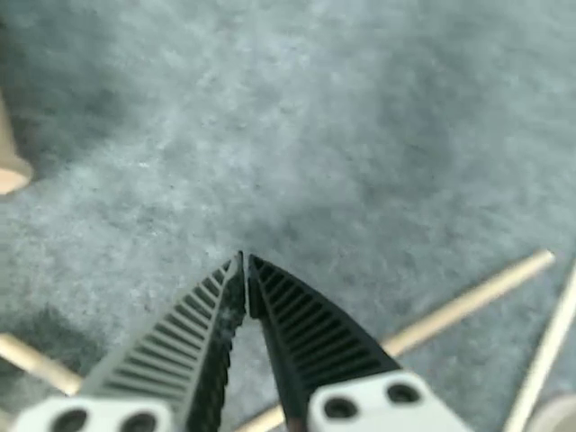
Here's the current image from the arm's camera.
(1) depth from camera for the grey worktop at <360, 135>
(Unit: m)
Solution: 0.132 m from the camera.
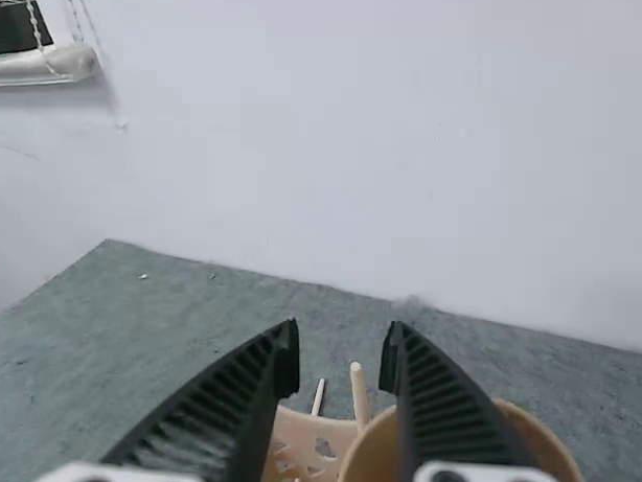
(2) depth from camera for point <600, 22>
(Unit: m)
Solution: 0.287 m from the camera.
